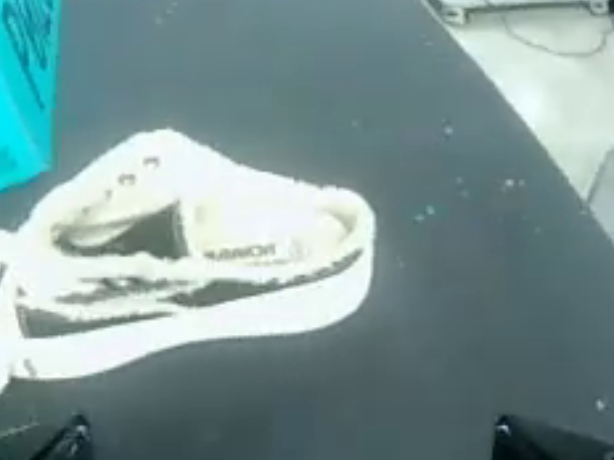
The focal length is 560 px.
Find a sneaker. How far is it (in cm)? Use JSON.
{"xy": [128, 260], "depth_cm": 24.4}
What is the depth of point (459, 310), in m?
0.325
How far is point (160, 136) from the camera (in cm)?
29.3
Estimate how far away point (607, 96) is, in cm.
158.1
